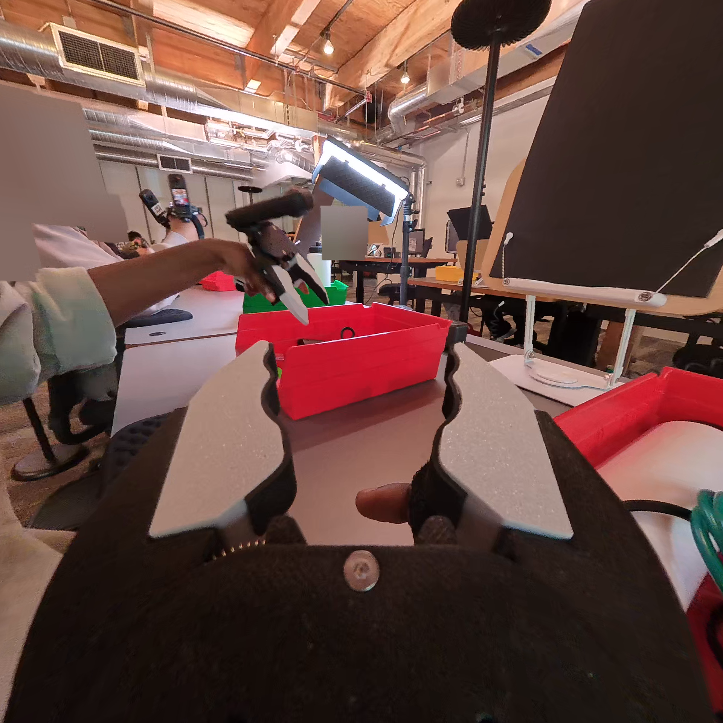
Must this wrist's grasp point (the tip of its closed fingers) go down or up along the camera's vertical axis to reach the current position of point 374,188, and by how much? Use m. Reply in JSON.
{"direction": "up", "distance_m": 0.492}

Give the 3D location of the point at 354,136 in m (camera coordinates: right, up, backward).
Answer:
(-0.107, 3.638, -4.905)

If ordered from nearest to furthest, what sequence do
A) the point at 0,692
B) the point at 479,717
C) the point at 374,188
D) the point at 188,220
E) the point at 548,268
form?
the point at 479,717 < the point at 0,692 < the point at 548,268 < the point at 188,220 < the point at 374,188

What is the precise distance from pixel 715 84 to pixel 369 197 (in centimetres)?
66.9

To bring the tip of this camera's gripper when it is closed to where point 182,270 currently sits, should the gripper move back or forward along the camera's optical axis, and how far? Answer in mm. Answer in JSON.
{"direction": "forward", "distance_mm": 273}

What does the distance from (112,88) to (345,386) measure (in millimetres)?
4992

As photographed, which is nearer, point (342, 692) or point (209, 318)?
point (342, 692)

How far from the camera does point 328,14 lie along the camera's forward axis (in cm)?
345.4

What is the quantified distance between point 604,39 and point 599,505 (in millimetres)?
714

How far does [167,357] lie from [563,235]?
72.8 centimetres

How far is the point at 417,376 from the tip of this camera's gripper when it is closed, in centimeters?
35.9

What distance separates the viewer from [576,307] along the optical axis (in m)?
1.899

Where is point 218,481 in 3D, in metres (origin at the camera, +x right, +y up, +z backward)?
(-0.032, -0.027, -0.068)

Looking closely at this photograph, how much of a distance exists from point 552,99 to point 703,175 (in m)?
0.277

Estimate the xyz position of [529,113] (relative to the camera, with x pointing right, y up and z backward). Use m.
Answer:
(2.312, 3.413, -4.181)

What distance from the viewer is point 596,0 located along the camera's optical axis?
0.470 meters

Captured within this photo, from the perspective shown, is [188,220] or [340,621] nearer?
[340,621]

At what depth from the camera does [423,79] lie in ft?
14.276

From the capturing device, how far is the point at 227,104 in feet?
12.772

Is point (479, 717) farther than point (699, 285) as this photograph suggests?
No

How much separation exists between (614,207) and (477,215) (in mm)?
1329

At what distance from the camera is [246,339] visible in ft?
1.664

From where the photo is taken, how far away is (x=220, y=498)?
0.064 meters

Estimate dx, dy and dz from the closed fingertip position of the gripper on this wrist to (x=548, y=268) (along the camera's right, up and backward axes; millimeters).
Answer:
(298, 140, -338)

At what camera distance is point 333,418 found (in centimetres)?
39.7

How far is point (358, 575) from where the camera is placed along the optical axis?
5.3cm

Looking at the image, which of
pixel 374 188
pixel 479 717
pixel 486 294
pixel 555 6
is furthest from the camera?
pixel 555 6
